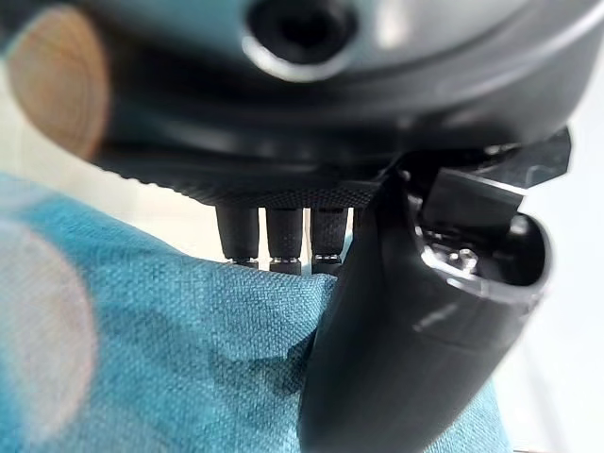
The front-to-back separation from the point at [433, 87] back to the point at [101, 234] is 6 cm.
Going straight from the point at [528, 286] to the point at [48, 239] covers 15 cm.
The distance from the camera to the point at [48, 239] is 10 cm.
